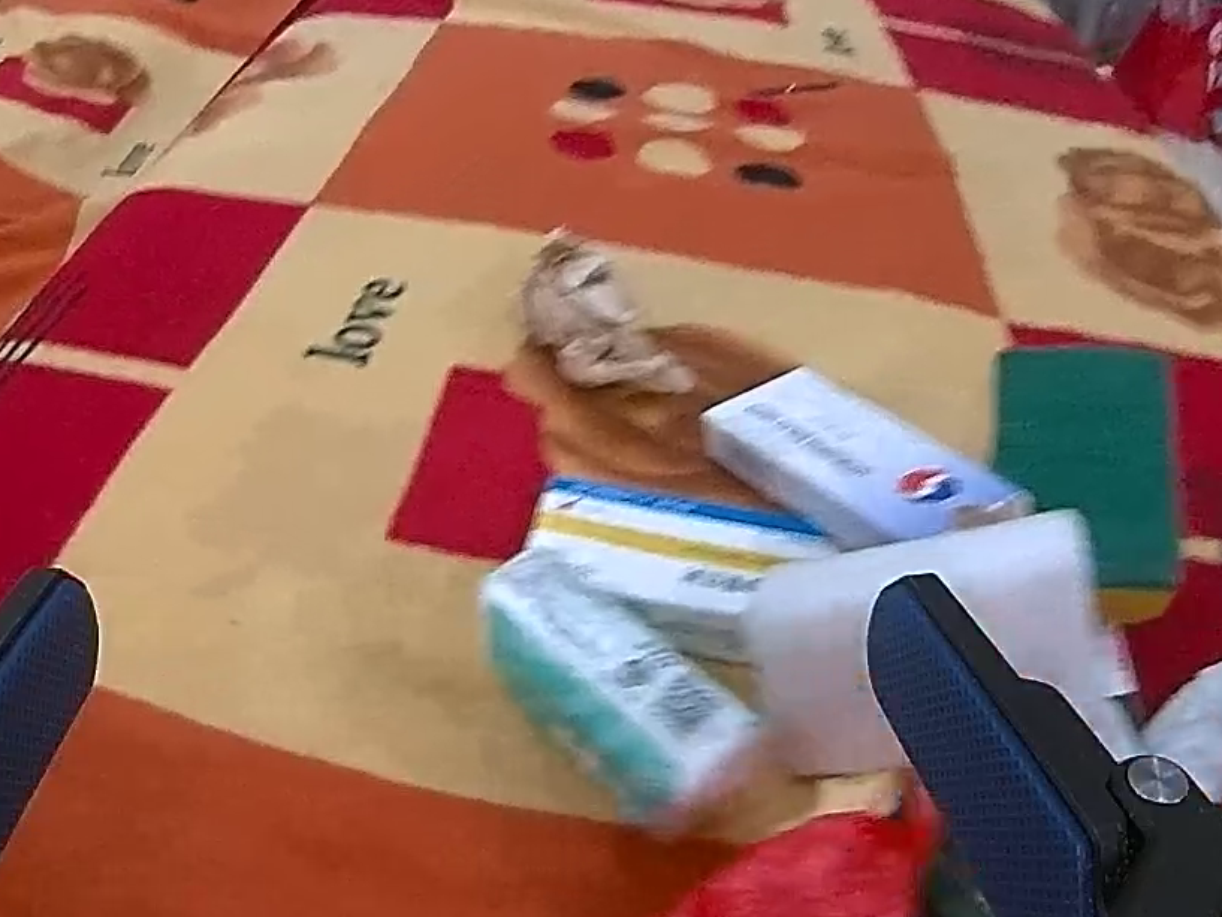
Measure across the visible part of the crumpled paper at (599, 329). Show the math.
Physical size ≈ 3.6 cm
Endpoints: (552, 362), (633, 306)
Apparent size = √((633 - 552)² + (362 - 306)²) = 98 px
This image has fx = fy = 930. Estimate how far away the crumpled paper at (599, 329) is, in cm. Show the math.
Depth = focal length × physical size / apparent size = 930 × 3.6 / 98 = 34.2 cm
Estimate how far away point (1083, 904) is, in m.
0.054
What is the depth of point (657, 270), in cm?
40.4
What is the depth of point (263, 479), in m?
0.309
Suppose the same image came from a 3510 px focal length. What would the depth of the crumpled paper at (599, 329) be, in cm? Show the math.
Depth = focal length × physical size / apparent size = 3510 × 3.6 / 98 = 128.9 cm
